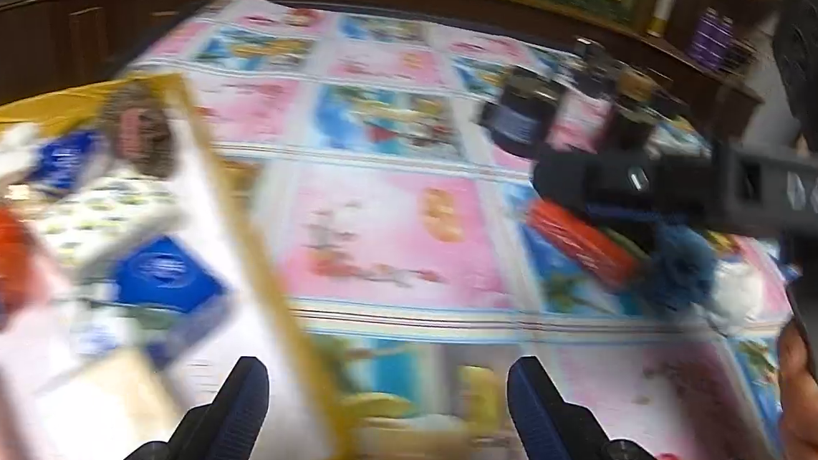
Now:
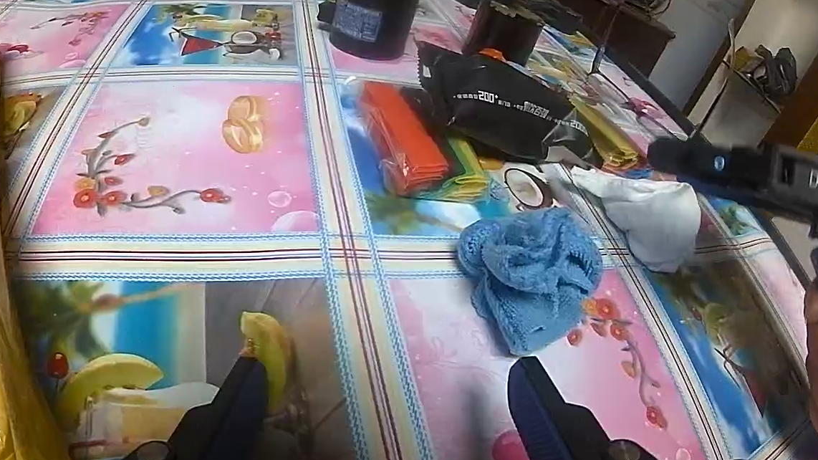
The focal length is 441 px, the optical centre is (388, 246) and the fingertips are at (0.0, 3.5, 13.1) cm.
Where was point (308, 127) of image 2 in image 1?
[488, 221]
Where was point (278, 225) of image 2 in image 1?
[480, 302]
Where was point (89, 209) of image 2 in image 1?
[327, 277]
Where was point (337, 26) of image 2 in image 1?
[497, 127]
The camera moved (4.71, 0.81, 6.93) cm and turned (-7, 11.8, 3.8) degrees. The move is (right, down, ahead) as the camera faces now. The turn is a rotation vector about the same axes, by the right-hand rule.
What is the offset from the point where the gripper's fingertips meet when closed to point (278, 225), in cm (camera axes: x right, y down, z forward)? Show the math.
In image 1: (480, 302)
Lens distortion: small
Without the rotation = (480, 302) rotated by (7, -11.8, -3.8) degrees = (389, 244)
Shift in x = 389 - 278 = 111 px
Pixels from centre = 389 - 388 = 1 px
Depth = (focal length · move right - pixels from centre · move ahead) / shift = (441 · 4.71 - 1 · 6.93) / 111 = (2077.11 - 6.93) / 111 = 2070.18 / 111 = 18.7 cm
Right of the camera ≈ -4.8 cm
Down from the camera ≈ -0.9 cm
Offset = (right, down, depth) - fingertips = (-4.8, -0.9, 18.7) - (0.0, 3.5, 13.1) = (-4.8, -4.4, 5.6) cm
Between the fingers? no
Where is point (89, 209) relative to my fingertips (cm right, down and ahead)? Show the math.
In image 1: (327, 277)
Lens distortion: too large to triangulate
Depth by eye ≈ 15.6 cm
Right of the camera ≈ -12.8 cm
Down from the camera ≈ -1.6 cm
Offset = (right, down, depth) - fingertips = (-12.8, -1.6, 15.6) - (0.0, 3.5, 13.1) = (-12.8, -5.1, 2.5) cm
Between the fingers? no
